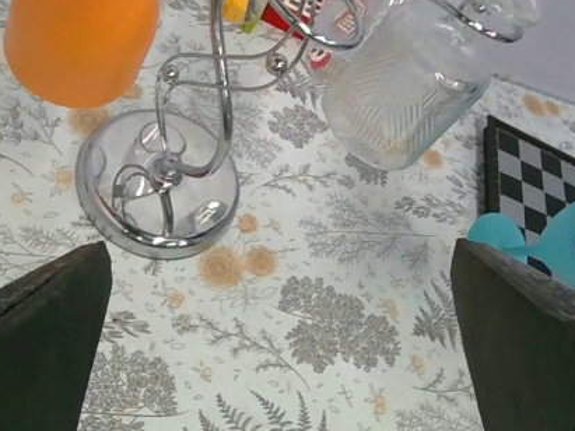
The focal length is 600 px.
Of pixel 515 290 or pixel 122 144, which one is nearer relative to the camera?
pixel 515 290

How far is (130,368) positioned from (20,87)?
0.888 ft

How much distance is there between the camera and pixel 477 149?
0.775 metres

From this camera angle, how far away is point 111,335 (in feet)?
1.568

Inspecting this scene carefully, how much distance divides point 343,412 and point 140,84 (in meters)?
0.364

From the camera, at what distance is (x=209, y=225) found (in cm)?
53.9

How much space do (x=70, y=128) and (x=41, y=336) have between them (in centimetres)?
47.0

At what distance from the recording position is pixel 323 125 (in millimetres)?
677

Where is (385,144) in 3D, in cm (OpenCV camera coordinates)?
(5.6, -4.1, 34.2)

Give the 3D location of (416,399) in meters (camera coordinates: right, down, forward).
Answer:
(0.120, 0.171, 0.569)

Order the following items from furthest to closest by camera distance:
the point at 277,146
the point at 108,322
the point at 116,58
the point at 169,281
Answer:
the point at 277,146, the point at 169,281, the point at 108,322, the point at 116,58

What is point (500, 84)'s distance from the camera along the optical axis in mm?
863

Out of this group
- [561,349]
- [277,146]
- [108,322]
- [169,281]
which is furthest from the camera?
[277,146]

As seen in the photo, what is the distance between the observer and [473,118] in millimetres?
800

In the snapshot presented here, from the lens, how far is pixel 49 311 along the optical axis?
11.2cm

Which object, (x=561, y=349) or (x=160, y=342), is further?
(x=160, y=342)

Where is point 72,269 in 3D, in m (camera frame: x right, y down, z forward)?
(-0.044, 0.011, 0.124)

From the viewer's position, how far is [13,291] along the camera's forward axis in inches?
4.26

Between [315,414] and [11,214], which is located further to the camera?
[315,414]

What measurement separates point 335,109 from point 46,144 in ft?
0.980

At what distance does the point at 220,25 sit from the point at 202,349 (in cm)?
26.0

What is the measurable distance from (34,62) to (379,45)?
0.601ft

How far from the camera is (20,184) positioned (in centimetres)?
49.9
